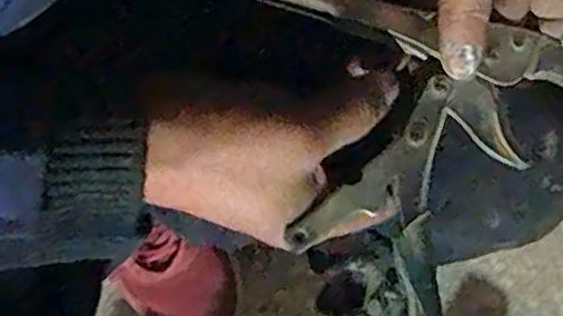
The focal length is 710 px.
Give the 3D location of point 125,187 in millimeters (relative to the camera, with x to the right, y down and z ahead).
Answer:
(-64, 12, 316)

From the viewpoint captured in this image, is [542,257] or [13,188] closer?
[13,188]

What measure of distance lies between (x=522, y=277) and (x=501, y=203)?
0.29 m

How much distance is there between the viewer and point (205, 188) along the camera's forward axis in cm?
32.1

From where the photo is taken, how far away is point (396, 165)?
344 millimetres

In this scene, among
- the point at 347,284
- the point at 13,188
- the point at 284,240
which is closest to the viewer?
the point at 13,188

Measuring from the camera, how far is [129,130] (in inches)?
12.25

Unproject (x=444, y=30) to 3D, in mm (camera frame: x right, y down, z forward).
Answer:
(80, -63, 341)

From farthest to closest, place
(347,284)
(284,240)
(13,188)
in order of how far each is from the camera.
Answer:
(347,284) → (284,240) → (13,188)

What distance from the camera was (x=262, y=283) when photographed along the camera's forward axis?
701 millimetres

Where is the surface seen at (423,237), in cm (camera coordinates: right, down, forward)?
(6.7, 3.8, 33.4)

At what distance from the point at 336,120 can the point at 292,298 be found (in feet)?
1.32

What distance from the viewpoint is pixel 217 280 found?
0.67 meters

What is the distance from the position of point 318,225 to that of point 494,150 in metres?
0.10

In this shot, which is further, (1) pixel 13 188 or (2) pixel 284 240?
(2) pixel 284 240

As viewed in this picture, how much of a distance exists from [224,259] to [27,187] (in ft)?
1.28

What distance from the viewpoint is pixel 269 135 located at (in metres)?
0.30

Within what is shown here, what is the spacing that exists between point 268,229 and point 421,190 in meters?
0.08

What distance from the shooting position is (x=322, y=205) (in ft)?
1.10

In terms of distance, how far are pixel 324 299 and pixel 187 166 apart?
405mm

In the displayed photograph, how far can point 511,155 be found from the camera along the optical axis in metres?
0.35

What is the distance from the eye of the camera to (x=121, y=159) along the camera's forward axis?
0.31m

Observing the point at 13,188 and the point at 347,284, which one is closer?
the point at 13,188
